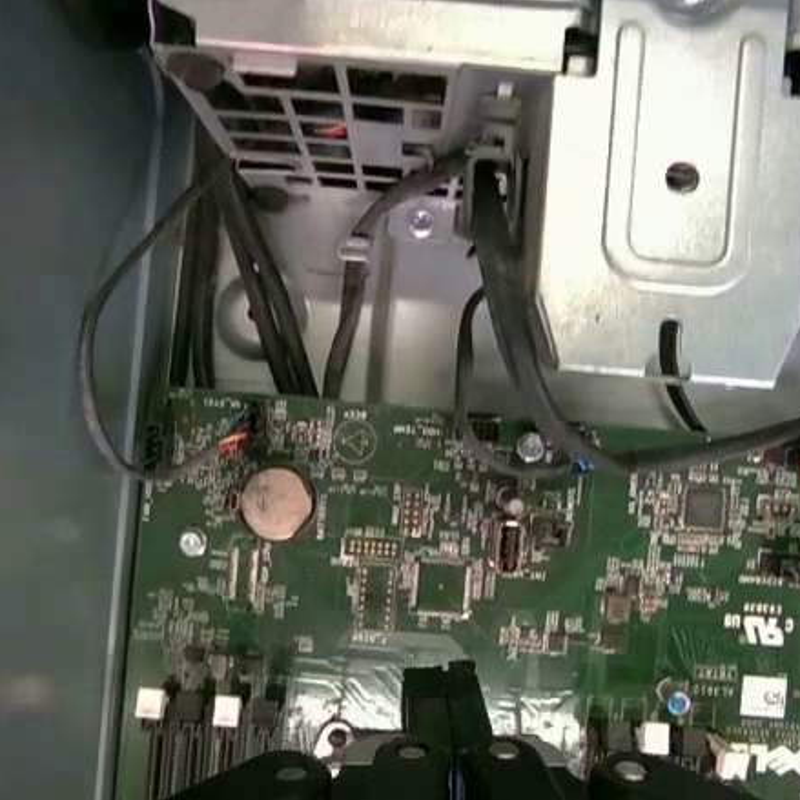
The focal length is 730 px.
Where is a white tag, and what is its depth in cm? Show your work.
Pixel: (764, 695)
Opposite edges: (740, 695), (785, 698)
Apparent size = √((785 - 740)² + (698 - 695)²) = 45 px
Real size ≈ 1.3 cm
Distance = focal length × real size / apparent size = 730 × 1.3 / 45 = 21.1 cm
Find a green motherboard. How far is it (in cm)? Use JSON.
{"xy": [367, 675], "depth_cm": 20.7}
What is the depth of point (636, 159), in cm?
12.7
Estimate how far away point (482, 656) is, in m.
0.21
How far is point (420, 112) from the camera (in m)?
0.15
